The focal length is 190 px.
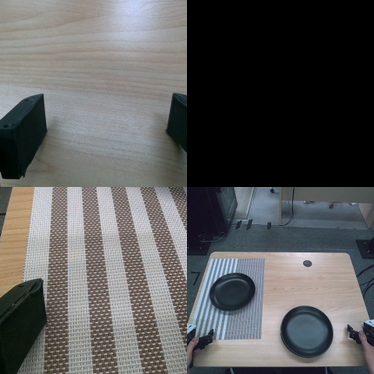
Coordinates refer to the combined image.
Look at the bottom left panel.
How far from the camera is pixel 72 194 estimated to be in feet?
0.48

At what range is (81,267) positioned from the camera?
11.5 centimetres

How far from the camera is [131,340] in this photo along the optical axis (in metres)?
0.09

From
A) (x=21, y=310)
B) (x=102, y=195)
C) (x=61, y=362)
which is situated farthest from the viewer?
(x=102, y=195)

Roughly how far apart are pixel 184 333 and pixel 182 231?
0.223 feet

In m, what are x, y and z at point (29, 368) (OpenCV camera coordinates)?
(-0.029, 0.041, 0.091)

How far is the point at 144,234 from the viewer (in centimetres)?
12.3

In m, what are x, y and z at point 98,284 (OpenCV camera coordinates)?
(0.003, 0.002, 0.109)

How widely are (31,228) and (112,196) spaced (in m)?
0.06

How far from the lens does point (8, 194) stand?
3.806 ft

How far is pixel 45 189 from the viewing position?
15.0 centimetres

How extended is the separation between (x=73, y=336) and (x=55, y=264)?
1.76 inches

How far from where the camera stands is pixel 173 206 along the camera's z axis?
0.13 m

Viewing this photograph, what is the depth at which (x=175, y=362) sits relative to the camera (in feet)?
0.28

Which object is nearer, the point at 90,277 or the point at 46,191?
the point at 90,277

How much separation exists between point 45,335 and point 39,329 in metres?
0.01

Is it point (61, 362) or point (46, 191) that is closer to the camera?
point (61, 362)
